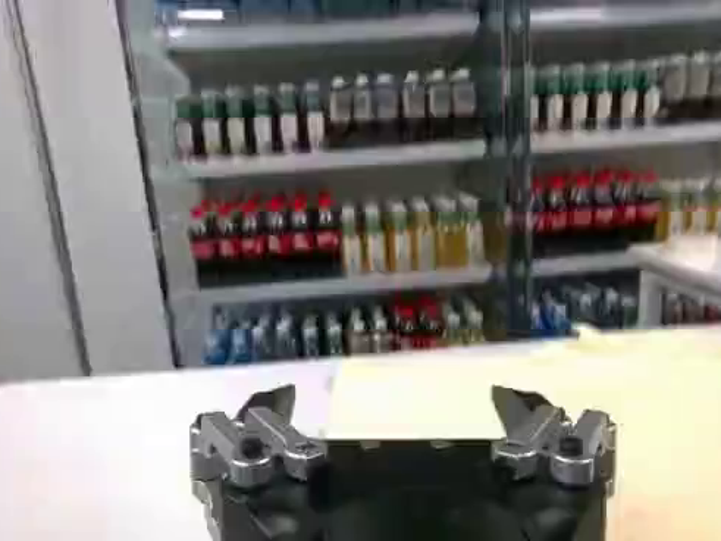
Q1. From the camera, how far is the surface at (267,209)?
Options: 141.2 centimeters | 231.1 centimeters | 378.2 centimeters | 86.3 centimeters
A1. 141.2 centimeters

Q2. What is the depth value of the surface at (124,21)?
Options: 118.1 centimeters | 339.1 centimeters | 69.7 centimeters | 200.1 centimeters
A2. 118.1 centimeters

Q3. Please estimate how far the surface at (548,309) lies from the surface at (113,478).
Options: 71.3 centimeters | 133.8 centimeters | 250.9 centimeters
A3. 133.8 centimeters

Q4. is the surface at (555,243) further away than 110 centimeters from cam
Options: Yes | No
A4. Yes

